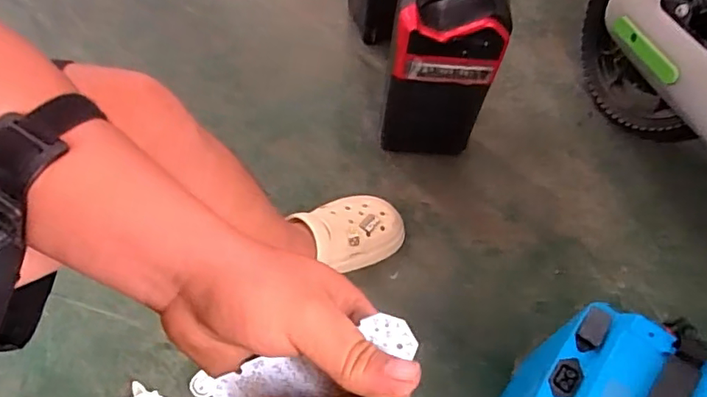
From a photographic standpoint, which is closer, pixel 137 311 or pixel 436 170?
pixel 137 311

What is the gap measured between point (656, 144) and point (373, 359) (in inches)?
36.71

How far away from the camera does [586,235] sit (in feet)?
2.958

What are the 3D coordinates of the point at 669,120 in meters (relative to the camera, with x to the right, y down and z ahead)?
(0.541, -0.134, 0.911)

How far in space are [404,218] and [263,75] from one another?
0.417 meters

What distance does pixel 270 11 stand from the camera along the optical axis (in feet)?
3.891

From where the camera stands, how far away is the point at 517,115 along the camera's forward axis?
41.21 inches

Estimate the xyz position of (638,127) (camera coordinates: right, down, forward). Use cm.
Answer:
(51.4, -12.9, 96.0)

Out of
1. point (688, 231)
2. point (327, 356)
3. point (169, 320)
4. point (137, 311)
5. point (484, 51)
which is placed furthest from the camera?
point (688, 231)

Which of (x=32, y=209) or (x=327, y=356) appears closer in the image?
(x=327, y=356)

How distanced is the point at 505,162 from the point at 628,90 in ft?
0.874

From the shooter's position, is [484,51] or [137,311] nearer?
[484,51]

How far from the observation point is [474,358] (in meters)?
0.788

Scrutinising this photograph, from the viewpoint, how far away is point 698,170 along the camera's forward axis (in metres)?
0.971

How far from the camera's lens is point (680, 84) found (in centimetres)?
76.0

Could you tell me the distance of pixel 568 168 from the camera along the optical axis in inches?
37.99

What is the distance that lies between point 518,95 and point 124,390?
869 mm

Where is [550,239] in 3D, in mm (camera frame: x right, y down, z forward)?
(329, 68, 893)

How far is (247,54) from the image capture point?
1.090 meters

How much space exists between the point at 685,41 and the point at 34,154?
0.858m

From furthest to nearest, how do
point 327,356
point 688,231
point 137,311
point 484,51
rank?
point 688,231
point 137,311
point 484,51
point 327,356

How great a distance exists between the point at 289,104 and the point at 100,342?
525 mm

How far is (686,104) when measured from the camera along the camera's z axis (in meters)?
0.770
